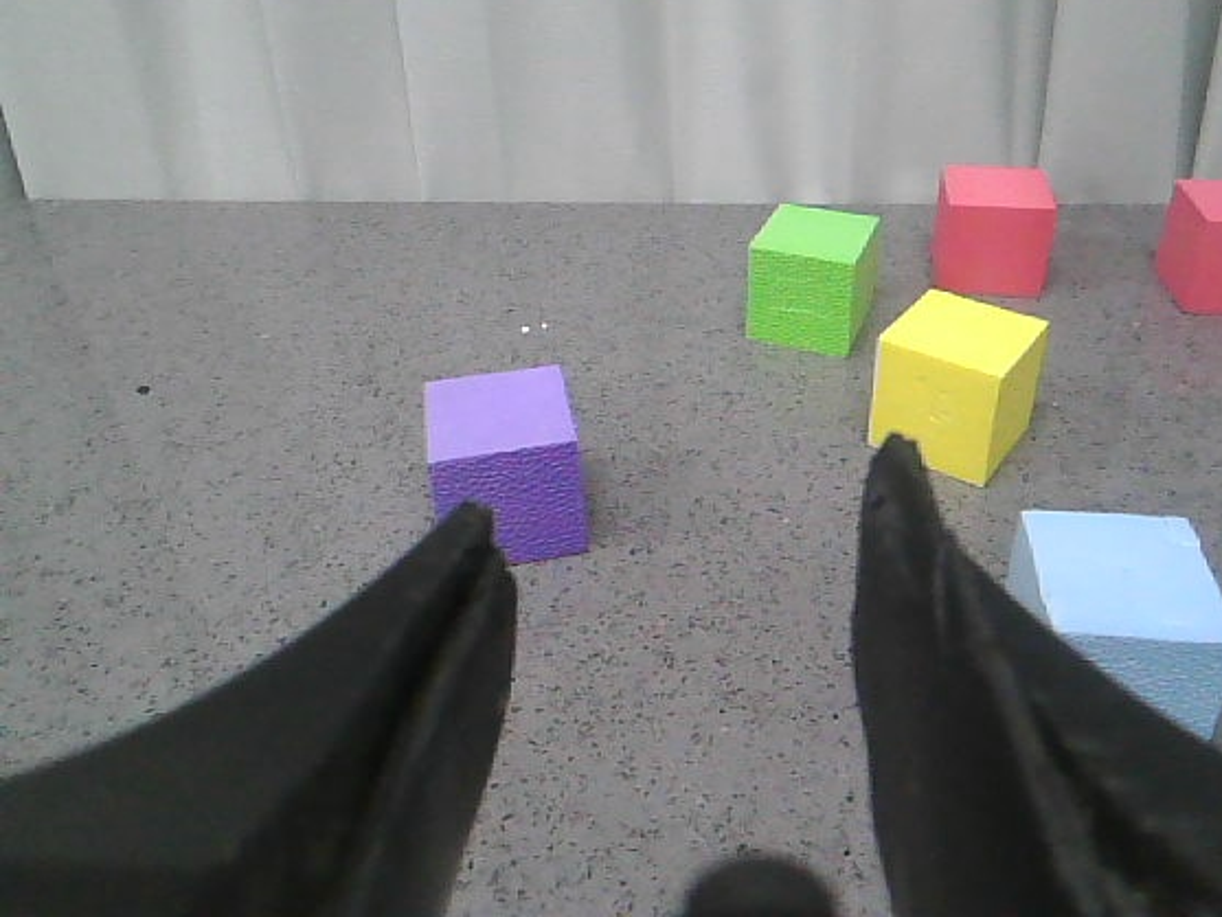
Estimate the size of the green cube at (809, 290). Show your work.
Real size ≈ 8.1 cm
Endpoints: (801, 348), (821, 209)
Size in the image = √((821 - 801)² + (348 - 209)²) = 140 px
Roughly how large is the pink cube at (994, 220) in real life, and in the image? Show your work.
Real size ≈ 7.8 cm
Endpoints: (992, 292), (996, 167)
Size in the image = √((996 - 992)² + (292 - 167)²) = 125 px
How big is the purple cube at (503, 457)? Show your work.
Real size ≈ 8.2 cm
Endpoints: (493, 373), (517, 562)
Size in the image = √((517 - 493)² + (562 - 373)²) = 191 px
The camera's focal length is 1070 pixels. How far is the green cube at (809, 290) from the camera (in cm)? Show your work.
Distance = focal length × real size / size in the image = 1070 × 8.1 / 140 = 61.9 cm
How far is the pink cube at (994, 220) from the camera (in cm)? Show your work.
Distance = focal length × real size / size in the image = 1070 × 7.8 / 125 = 66.8 cm
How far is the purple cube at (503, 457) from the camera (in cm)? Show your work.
Distance = focal length × real size / size in the image = 1070 × 8.2 / 191 = 45.9 cm
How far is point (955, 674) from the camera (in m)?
0.091
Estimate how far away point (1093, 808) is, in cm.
7.0
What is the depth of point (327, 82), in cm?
74.5
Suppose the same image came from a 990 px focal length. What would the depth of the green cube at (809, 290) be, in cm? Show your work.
Distance = focal length × real size / size in the image = 990 × 8.1 / 140 = 57.3 cm
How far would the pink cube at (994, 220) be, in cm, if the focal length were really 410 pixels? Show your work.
Distance = focal length × real size / size in the image = 410 × 7.8 / 125 = 25.6 cm
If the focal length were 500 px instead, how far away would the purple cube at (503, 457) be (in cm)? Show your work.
Distance = focal length × real size / size in the image = 500 × 8.2 / 191 = 21.5 cm
